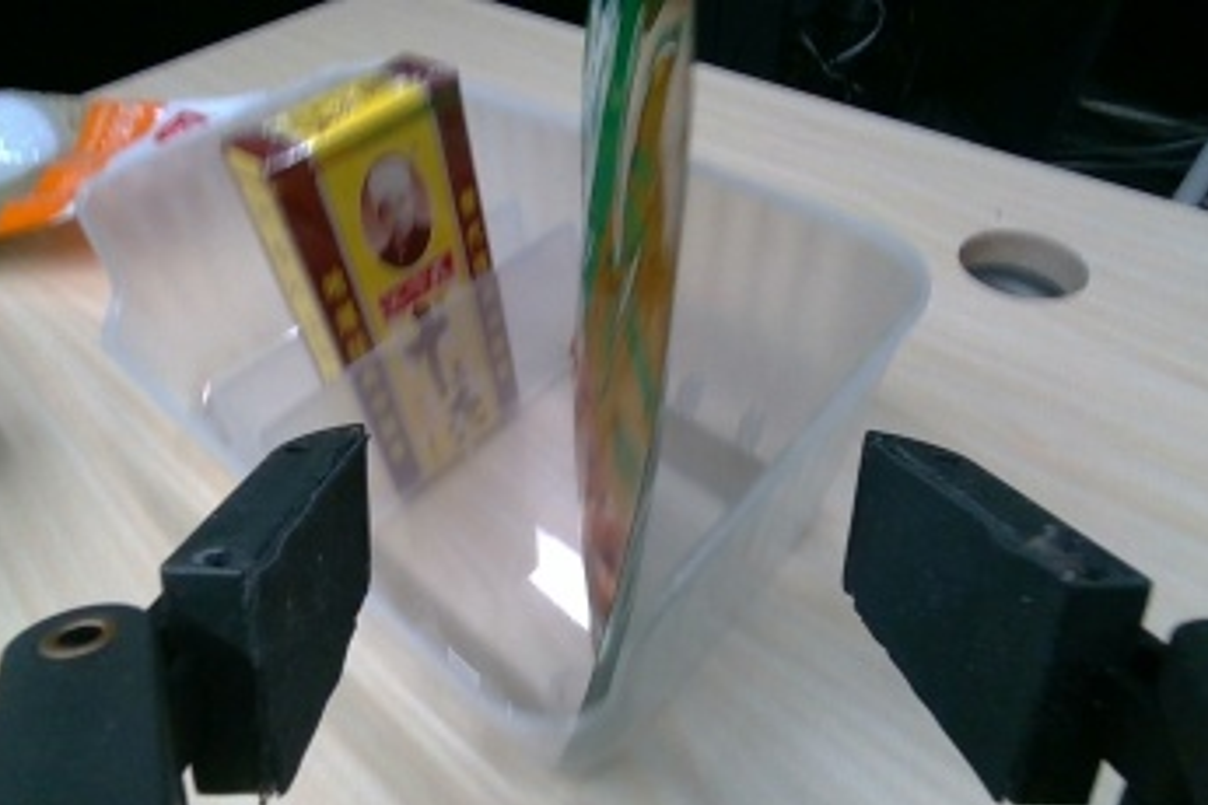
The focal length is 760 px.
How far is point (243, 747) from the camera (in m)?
0.068
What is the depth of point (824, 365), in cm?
22.4
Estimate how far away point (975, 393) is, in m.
0.275
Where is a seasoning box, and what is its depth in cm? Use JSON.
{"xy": [351, 166], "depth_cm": 18.3}
